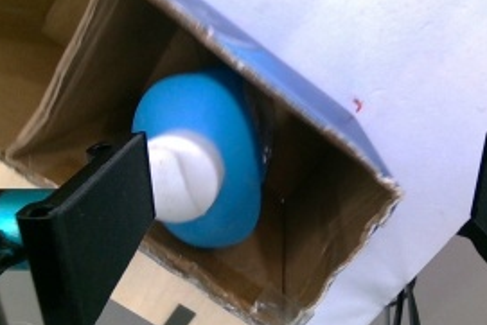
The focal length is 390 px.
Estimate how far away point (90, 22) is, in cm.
15.3
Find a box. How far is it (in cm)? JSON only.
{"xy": [42, 36], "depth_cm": 30.7}
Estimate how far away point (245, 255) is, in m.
0.23
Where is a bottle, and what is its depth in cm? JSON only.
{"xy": [194, 112], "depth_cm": 15.6}
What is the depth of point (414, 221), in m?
0.35
